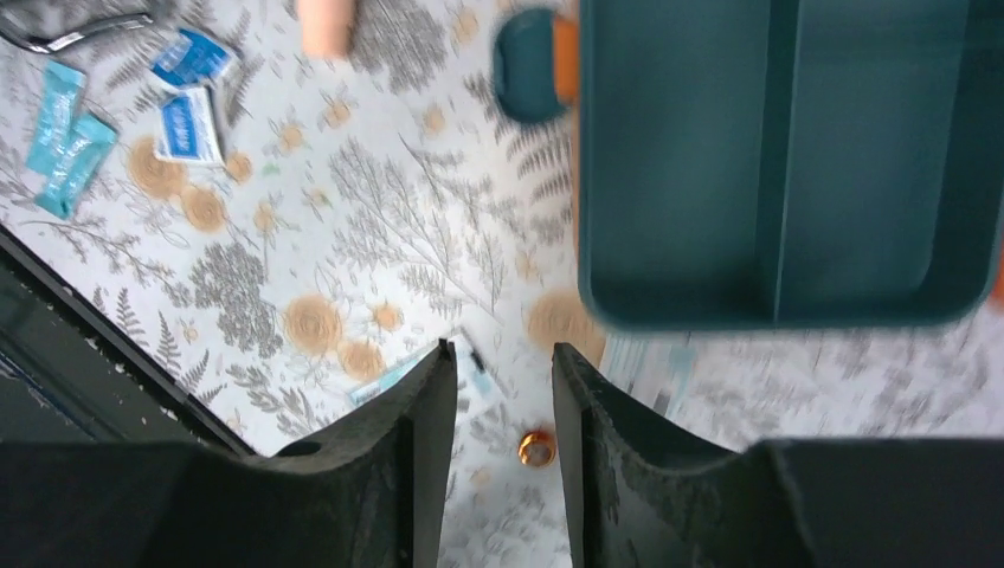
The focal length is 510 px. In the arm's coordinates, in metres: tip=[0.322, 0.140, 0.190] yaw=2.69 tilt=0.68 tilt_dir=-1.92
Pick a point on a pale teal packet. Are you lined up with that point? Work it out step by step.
Pale teal packet: pixel (64, 79)
Where the gripper would land, going straight down: (533, 259)
Gap right in the picture ≈ -0.303 m
Gap up in the picture ≈ 0.118 m
Picture right, in the arm's axes = (cos(yaw), sin(yaw)) = (cos(2.69), sin(2.69)) = (-0.900, 0.436)
Picture up, in the arm's axes = (-sin(yaw), cos(yaw)) = (-0.436, -0.900)
Move = gap right × picture right + gap up × picture up = -0.303 × (-0.900, 0.436) + 0.118 × (-0.436, -0.900) = (0.221, -0.238) m
Goal = tip + move = (0.322, 0.140) + (0.221, -0.238) = (0.543, -0.098) m
Length of the move = √(0.221² + (-0.238)²) = 0.325 m
Lined up (within 0.02 m)? 0.325 ≥ 0.02, so no
